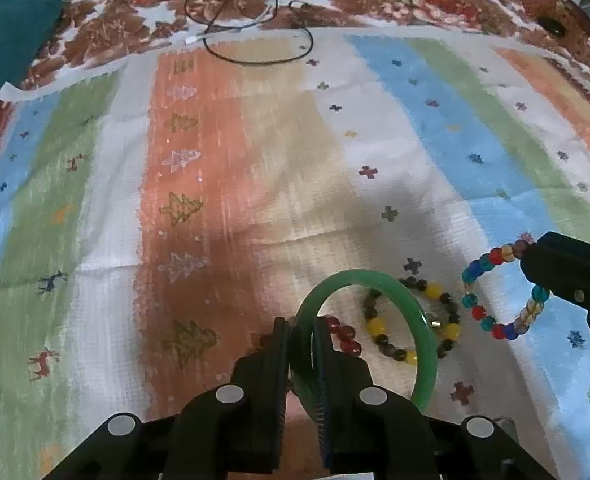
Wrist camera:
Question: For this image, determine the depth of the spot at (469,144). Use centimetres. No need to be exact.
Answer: 37cm.

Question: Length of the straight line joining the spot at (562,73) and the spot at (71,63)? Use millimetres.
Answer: About 1051mm.

